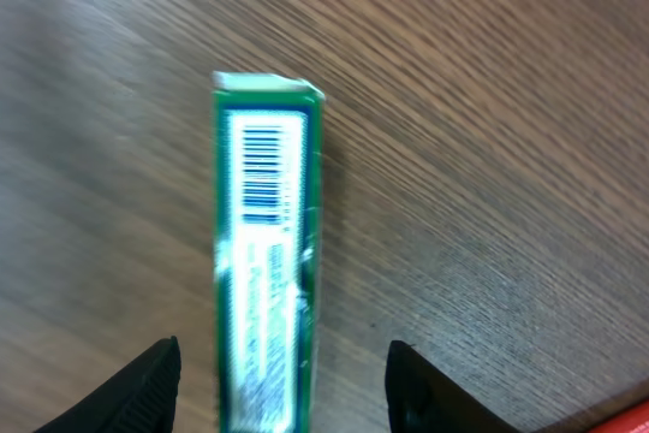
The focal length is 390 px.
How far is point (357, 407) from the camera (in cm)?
14.0
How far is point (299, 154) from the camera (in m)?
0.085
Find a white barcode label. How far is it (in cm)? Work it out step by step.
Pixel: (268, 132)
Endpoints: (232, 271), (297, 271)
Size in the image = 297 - 232 = 65 px
True size ~ 1.4 cm
Depth = focal length * true size / size in the image = 390 * 1.4 / 65 = 8.4 cm
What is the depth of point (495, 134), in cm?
12.8
